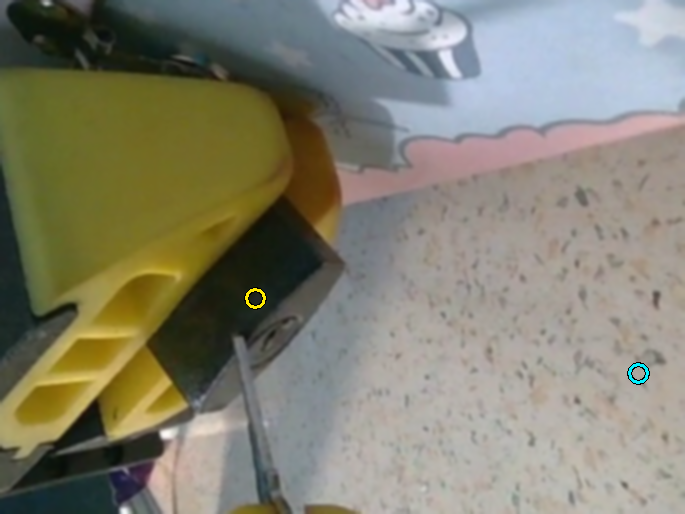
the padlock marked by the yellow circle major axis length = 1.2 inches
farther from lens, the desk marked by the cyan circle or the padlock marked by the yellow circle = the desk
